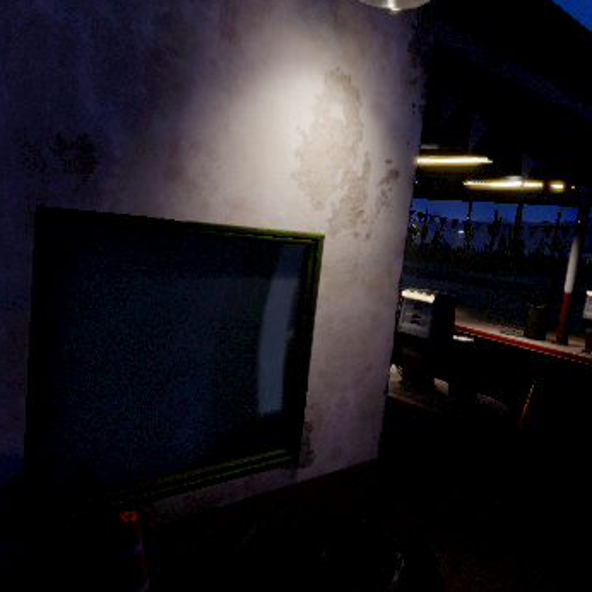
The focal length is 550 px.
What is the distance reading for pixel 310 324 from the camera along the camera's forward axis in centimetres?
366

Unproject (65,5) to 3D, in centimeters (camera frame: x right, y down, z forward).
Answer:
(-100, -128, 246)

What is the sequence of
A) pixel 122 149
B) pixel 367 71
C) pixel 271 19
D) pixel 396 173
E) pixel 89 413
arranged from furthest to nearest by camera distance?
pixel 396 173 > pixel 367 71 > pixel 271 19 > pixel 89 413 > pixel 122 149

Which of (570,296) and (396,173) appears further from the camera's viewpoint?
(570,296)

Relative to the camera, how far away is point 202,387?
10.9 feet

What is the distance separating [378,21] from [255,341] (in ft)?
7.46

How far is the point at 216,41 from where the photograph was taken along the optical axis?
2926mm

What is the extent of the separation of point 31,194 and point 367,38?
2328 mm

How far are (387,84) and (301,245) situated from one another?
129 cm

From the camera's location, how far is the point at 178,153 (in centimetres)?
290

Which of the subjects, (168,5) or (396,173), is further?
(396,173)

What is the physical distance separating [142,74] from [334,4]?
1.38 metres

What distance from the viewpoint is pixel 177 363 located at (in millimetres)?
3175

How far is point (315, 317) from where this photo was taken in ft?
12.2

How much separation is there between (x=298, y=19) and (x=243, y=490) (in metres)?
2.93

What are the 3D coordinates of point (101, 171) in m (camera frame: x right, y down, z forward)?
(-0.92, -0.60, 2.68)

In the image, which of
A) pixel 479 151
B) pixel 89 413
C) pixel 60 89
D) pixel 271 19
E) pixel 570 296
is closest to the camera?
pixel 60 89

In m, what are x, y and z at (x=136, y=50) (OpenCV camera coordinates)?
(-0.76, -1.18, 2.68)

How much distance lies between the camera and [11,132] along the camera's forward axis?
2414 millimetres

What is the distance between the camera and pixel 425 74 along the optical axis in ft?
13.1

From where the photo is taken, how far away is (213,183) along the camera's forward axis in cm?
306

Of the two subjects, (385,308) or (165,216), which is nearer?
(165,216)

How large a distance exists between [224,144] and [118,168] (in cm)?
62
